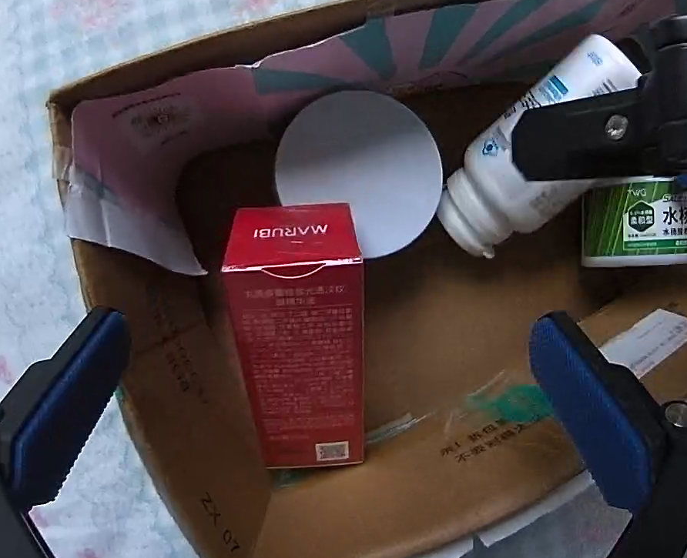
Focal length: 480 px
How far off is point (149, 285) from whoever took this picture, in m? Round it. 0.16 m
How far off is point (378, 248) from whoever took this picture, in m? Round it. 0.18 m
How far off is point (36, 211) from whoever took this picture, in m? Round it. 0.20 m
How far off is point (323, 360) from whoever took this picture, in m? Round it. 0.15 m
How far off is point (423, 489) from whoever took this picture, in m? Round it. 0.16 m
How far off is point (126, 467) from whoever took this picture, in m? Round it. 0.21 m
